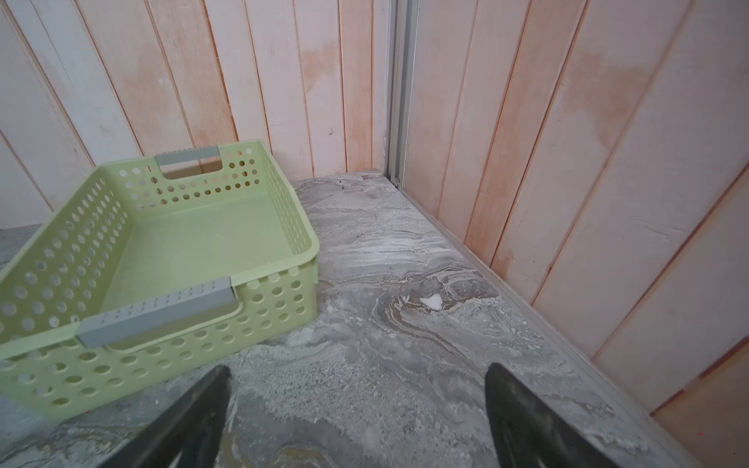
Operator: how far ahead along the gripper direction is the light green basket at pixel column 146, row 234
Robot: 0.254 m.
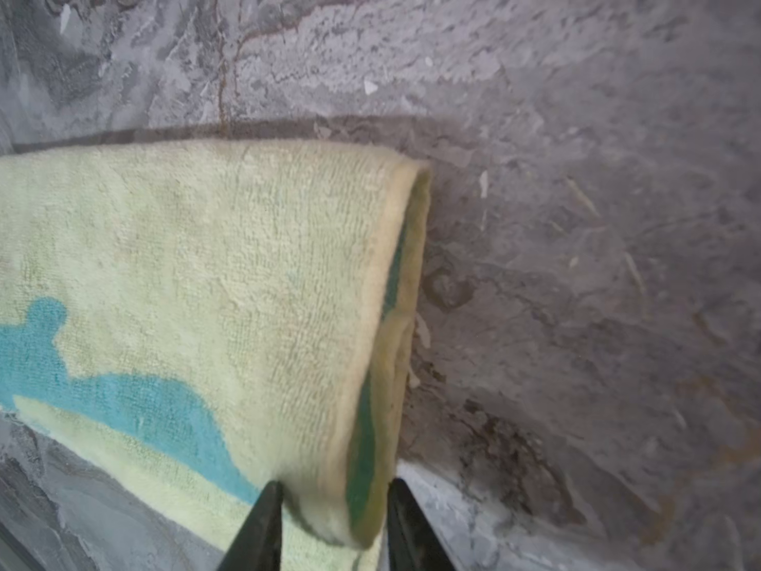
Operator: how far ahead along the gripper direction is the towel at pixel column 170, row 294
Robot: 0.048 m.
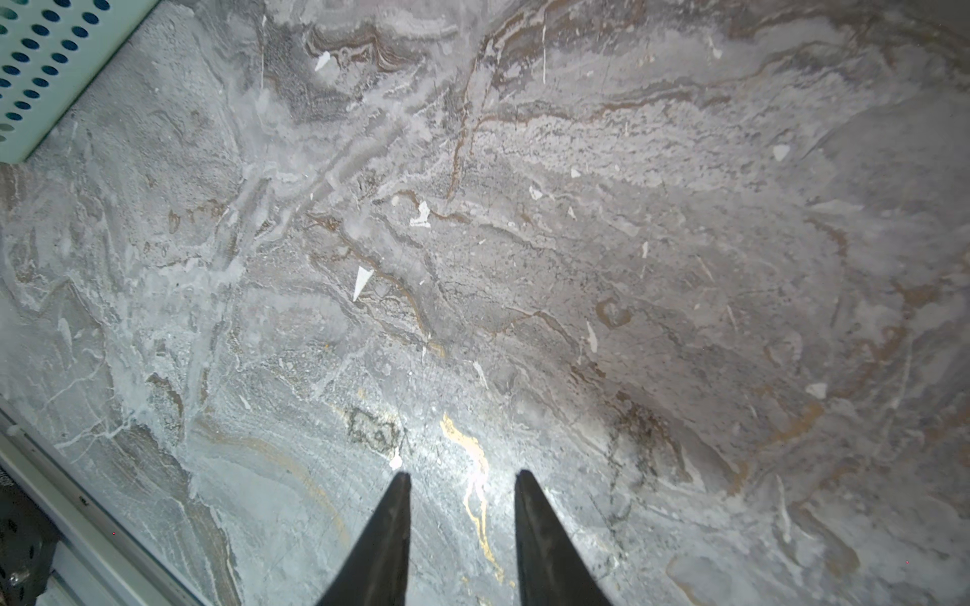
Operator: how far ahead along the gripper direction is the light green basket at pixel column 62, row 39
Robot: 0.248 m.
